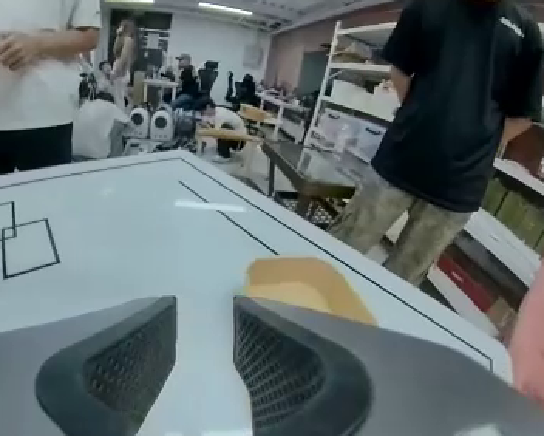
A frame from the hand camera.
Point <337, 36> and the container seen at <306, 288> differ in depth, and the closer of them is the container seen at <306, 288>.
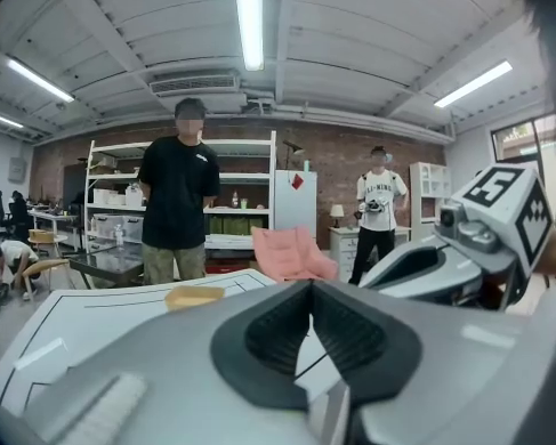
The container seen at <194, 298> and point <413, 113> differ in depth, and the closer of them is the container seen at <194, 298>.
